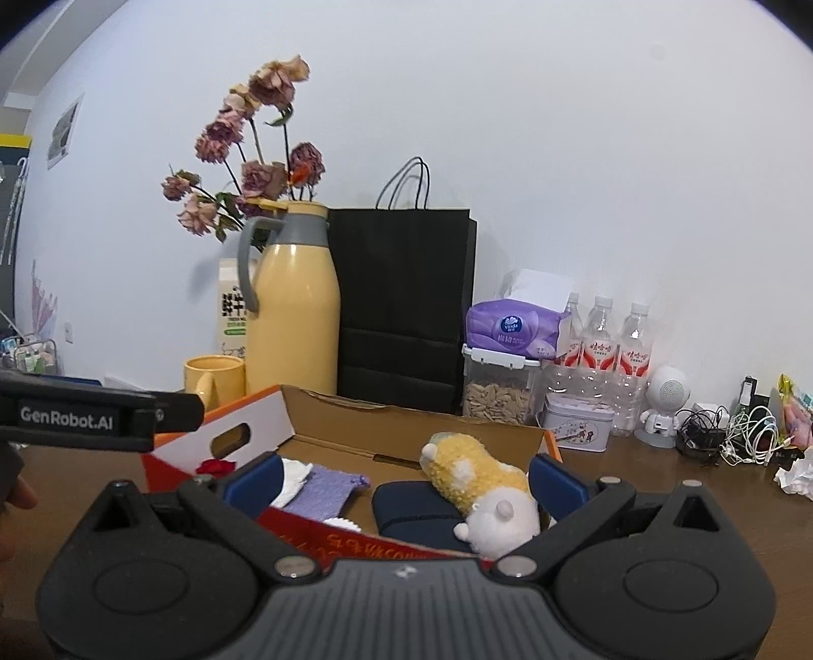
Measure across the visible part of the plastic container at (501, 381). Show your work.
Real span ~ 10.1 cm
Edge pixels: (464, 380), (532, 393)
Apparent span = sqrt((532 - 464)**2 + (393 - 380)**2) = 69 px
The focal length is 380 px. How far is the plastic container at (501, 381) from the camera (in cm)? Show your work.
Distance from the camera = focal length * real span / apparent span = 380 * 10.1 / 69 = 55.6 cm
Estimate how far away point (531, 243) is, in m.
0.596
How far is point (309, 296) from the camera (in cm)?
48.0
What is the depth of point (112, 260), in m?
0.936
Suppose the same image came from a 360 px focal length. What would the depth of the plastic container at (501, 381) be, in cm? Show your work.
Distance from the camera = focal length * real span / apparent span = 360 * 10.1 / 69 = 52.7 cm
